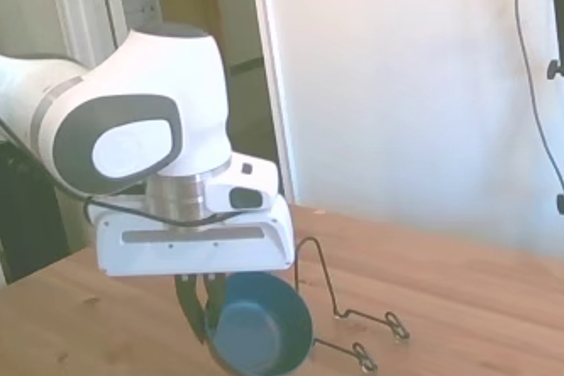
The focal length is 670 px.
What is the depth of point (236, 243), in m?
0.665
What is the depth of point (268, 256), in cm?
67.1
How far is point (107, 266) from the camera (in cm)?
67.3
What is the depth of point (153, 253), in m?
0.668
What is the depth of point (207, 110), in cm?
59.6
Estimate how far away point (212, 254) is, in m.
0.669
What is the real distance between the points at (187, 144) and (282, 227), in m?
0.129
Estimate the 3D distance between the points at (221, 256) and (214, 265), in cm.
1.2
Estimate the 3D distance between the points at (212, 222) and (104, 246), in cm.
11.2
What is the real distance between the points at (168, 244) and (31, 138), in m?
0.180
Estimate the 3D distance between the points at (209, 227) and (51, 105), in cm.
20.2
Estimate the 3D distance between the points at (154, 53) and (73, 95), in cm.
7.4
